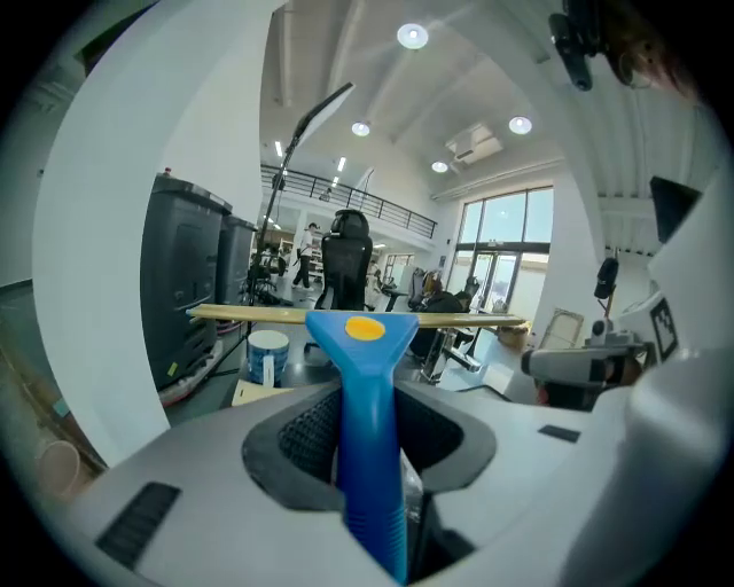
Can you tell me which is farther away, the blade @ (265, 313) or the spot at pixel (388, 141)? Looks like the spot at pixel (388, 141).
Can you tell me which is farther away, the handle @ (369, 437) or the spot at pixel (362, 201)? Looks like the spot at pixel (362, 201).
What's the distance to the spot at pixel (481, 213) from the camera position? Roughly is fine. The camera is 468 cm from the spot at pixel (481, 213).
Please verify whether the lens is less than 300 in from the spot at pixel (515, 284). yep
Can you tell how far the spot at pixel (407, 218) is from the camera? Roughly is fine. I'd estimate 593 cm.
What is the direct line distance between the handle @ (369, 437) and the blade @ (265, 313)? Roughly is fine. Roughly 12 cm in a straight line.
